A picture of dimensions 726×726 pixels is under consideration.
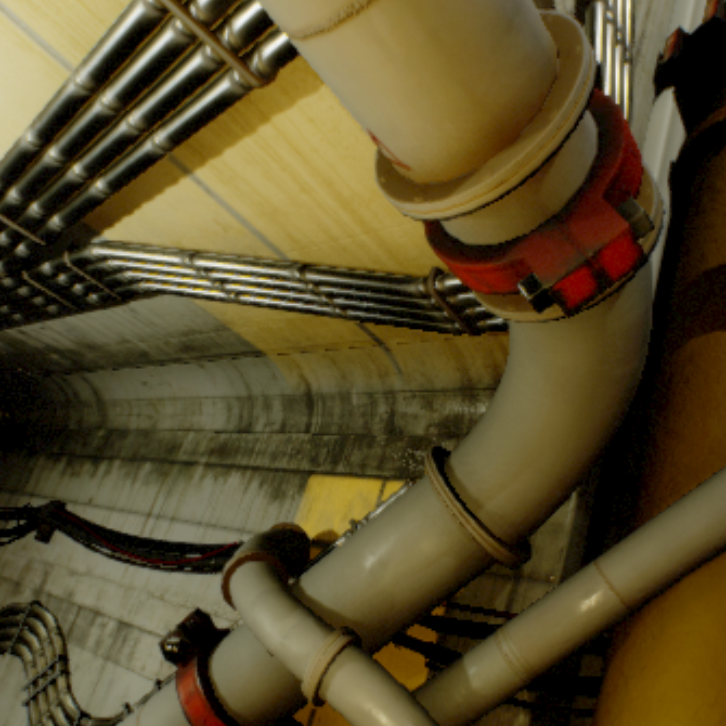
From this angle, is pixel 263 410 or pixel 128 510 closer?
pixel 263 410

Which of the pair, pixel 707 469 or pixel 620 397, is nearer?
pixel 620 397

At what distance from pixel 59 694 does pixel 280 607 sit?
310 centimetres

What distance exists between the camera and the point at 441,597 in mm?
2951

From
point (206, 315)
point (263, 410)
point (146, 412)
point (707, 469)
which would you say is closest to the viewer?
point (707, 469)

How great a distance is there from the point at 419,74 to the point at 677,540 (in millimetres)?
1919

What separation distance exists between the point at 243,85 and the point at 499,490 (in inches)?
69.1

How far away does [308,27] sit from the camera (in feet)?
5.21

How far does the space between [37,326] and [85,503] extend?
1639 mm

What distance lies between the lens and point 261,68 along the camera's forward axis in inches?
91.5

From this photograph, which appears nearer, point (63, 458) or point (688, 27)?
point (688, 27)

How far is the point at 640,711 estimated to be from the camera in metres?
2.43

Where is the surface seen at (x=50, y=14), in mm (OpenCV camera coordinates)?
(-1107, -1218, 2633)

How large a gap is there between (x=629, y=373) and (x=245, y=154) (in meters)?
1.77

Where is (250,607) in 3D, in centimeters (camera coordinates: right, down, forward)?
(-50, 109, 297)

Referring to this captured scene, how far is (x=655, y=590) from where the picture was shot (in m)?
2.58

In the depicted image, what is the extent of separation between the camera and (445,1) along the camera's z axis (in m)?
1.54

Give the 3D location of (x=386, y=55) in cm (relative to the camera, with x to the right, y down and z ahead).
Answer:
(5, -66, 159)

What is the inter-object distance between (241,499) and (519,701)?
2566 mm

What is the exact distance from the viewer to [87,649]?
202 inches

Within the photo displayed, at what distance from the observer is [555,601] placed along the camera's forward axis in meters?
2.69

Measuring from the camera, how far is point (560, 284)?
1.84 m

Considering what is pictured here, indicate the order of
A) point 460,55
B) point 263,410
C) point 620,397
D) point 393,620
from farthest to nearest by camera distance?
point 263,410 → point 393,620 → point 620,397 → point 460,55
